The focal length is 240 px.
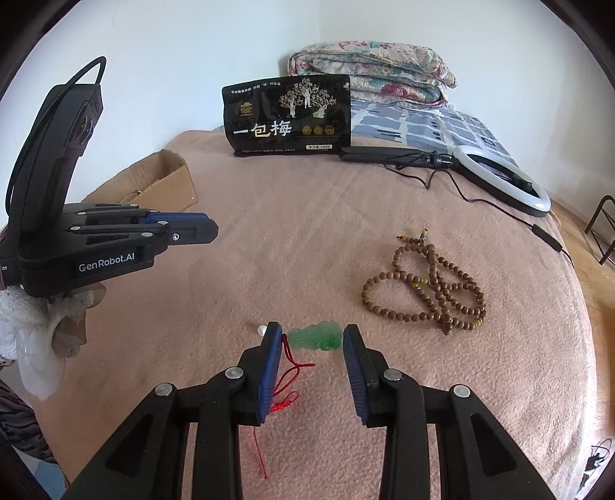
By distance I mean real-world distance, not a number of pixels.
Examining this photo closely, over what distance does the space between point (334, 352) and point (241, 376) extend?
10.6cm

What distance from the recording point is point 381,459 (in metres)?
0.114

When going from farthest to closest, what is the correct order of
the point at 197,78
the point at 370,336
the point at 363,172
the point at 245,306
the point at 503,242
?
the point at 197,78, the point at 363,172, the point at 503,242, the point at 245,306, the point at 370,336

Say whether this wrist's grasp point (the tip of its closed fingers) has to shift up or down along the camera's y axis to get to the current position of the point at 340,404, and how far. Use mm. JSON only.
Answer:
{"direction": "down", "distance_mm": 58}

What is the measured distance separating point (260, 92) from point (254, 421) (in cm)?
45.6

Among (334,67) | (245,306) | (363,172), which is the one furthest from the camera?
(334,67)

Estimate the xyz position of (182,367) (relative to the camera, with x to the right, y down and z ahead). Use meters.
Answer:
(-0.104, 0.082, 0.161)

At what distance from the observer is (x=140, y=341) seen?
0.174 meters

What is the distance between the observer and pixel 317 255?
23.3cm

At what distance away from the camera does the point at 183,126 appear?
22.00 inches

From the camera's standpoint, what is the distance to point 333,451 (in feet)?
0.397

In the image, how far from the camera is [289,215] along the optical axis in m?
0.279

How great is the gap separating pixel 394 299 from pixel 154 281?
0.814 feet

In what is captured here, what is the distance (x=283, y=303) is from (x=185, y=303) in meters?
0.096

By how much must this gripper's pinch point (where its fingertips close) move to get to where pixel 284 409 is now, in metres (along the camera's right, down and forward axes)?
(-0.019, 0.062, 0.013)

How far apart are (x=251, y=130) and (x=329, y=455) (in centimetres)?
47.2

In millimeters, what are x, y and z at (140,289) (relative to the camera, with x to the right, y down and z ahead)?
(-189, 25, 214)

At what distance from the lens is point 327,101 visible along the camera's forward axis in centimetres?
33.2

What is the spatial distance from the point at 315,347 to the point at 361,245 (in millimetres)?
148

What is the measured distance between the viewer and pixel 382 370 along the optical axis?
0.082 meters

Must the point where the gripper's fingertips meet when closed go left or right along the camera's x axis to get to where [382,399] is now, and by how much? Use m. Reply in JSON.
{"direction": "right", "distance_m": 0.024}

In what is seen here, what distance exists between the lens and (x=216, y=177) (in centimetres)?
36.5

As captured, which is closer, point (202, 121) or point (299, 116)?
point (299, 116)

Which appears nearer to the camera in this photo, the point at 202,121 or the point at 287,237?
the point at 287,237

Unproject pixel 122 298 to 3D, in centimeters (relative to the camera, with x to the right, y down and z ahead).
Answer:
(-21.5, 3.6, 20.7)

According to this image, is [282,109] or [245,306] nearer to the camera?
[245,306]

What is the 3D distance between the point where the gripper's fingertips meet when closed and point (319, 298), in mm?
72
